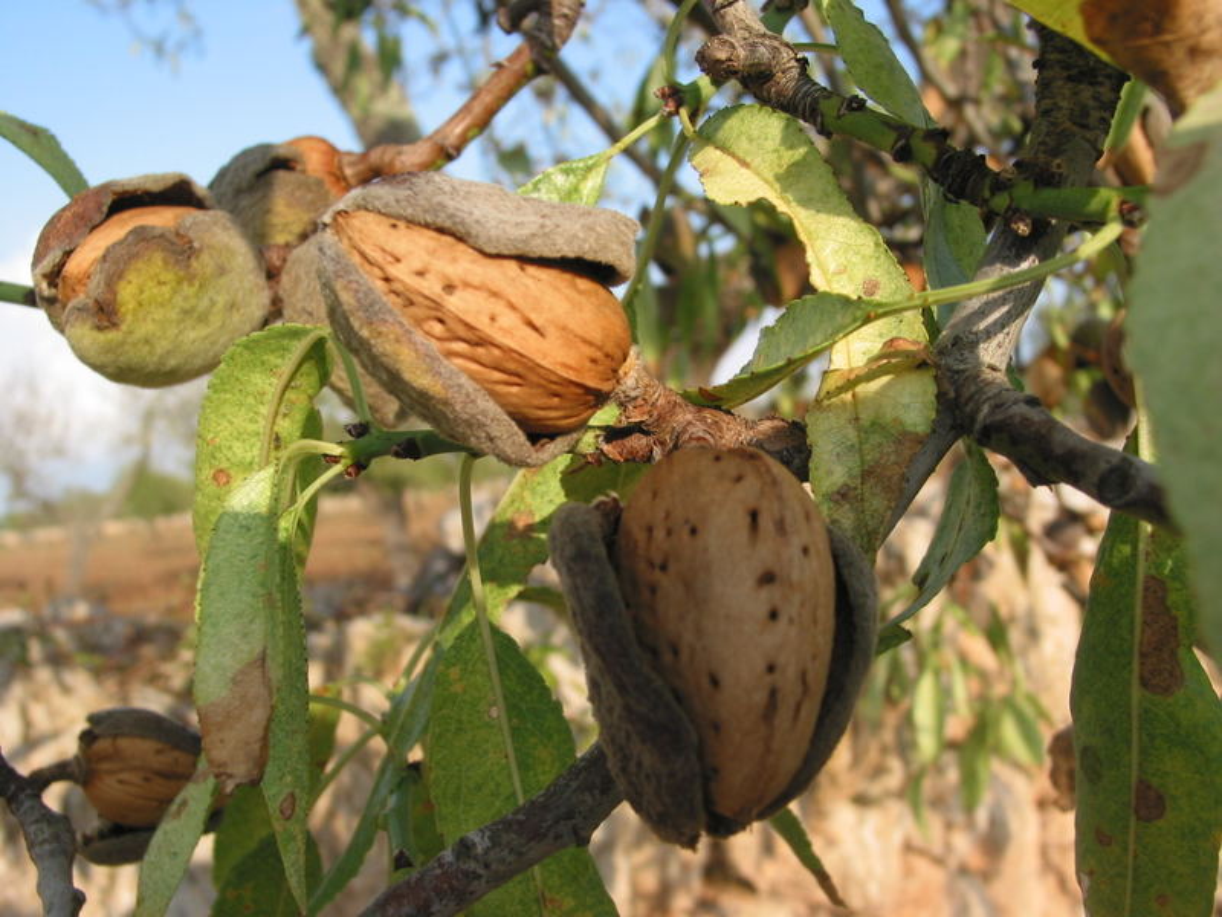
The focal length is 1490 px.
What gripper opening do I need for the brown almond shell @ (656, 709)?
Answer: 3.1 cm or so.
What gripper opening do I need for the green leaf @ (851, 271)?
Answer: 1.7 cm or so.
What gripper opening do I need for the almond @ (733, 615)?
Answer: 1.8 cm or so.
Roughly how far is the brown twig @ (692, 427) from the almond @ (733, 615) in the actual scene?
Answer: Close to 3.3 cm.
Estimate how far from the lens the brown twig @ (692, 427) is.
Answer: Looks like 16.0 cm.
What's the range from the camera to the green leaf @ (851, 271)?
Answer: I'd say 16.7 cm.
